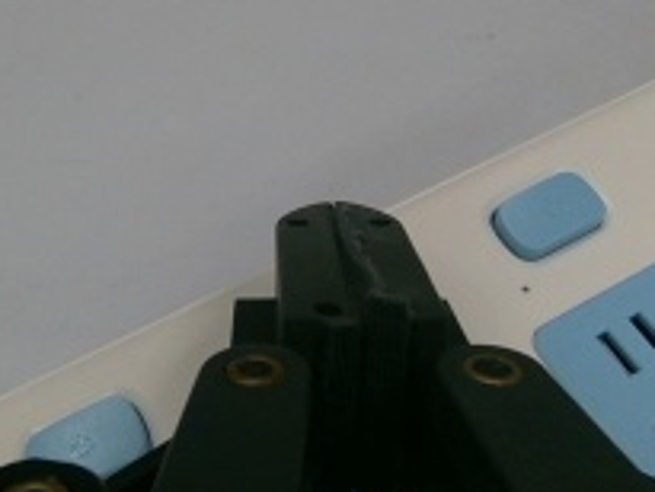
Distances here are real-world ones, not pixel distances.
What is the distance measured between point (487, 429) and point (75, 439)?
6.4 centimetres

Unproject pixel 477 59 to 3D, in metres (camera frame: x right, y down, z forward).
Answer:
(0.038, -0.047, 0.180)

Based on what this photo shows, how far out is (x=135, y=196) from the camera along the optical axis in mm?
160

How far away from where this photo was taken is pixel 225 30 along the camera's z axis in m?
0.187

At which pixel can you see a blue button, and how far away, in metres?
(551, 212), 0.120 metres

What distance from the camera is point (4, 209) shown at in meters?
0.159

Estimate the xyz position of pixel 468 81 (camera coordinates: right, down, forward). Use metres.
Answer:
(0.035, -0.041, 0.176)

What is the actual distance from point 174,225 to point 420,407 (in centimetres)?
9.3

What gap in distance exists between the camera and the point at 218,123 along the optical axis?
0.171 metres

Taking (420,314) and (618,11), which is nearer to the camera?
(420,314)

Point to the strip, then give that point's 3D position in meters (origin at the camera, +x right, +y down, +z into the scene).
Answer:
(631,164), at (0.054, -0.014, 0.126)

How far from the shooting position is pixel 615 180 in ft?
0.409

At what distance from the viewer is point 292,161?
0.165 meters

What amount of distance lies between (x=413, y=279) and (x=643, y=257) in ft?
0.170

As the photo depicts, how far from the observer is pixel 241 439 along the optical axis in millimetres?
62

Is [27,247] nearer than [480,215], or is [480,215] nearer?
[480,215]

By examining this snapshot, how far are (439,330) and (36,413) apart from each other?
65mm

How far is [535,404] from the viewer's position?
68 mm

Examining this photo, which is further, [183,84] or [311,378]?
[183,84]
